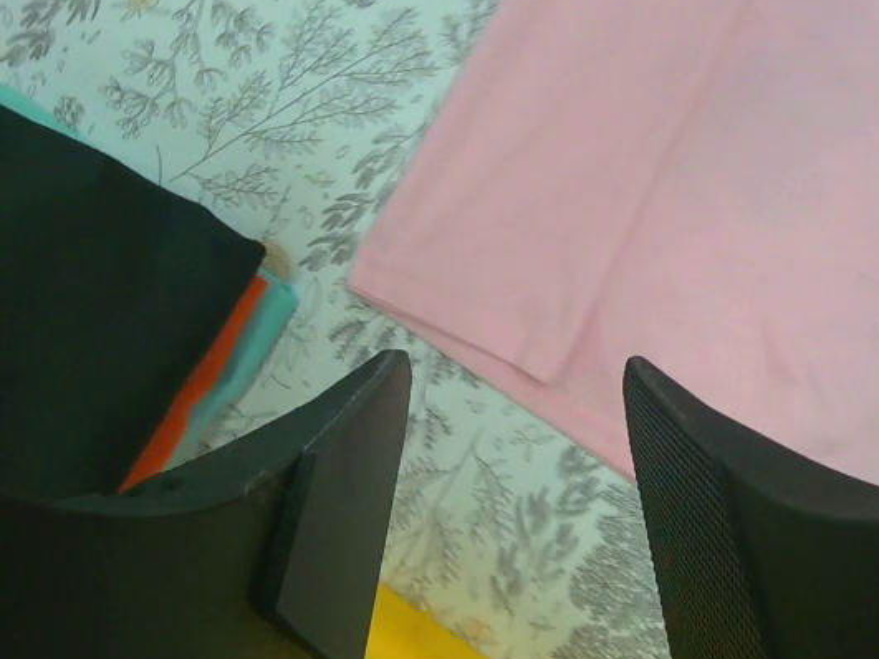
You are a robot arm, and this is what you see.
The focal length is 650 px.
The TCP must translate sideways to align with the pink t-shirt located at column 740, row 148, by 4.4 inches to the right.
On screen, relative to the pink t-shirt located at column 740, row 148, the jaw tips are lower.
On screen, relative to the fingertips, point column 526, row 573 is lower.
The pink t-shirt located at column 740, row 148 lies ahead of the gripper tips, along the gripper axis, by 7.0 inches.
